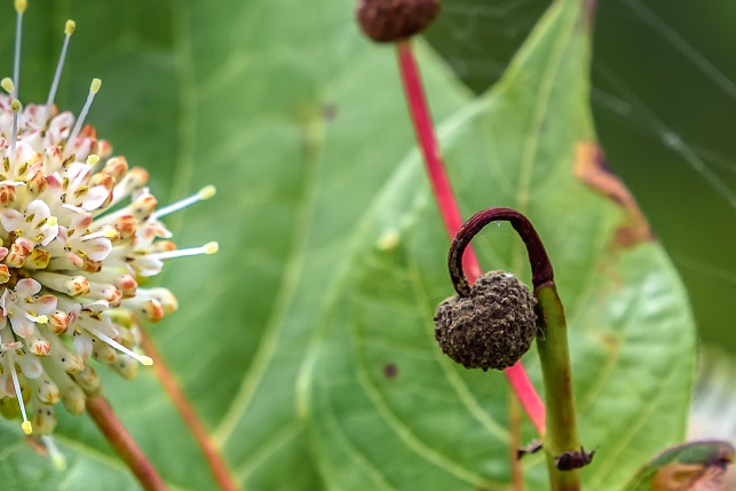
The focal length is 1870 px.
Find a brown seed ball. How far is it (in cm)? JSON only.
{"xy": [488, 323], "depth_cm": 12.2}
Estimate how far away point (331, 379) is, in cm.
15.8
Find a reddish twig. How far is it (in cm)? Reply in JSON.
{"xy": [454, 214], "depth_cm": 14.3}
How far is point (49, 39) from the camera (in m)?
0.173
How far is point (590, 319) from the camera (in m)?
0.157
